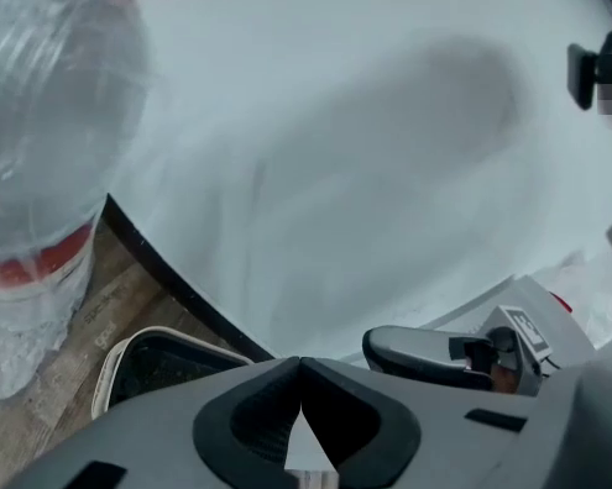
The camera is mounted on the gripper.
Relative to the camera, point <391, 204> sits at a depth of 31.3 cm.
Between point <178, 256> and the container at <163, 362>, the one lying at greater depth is point <178, 256>.
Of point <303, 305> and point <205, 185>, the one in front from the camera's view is point <205, 185>.
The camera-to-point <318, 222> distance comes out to 33.2 cm.
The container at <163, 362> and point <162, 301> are 22.1 cm apart.
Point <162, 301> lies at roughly 37.3 cm from the camera.
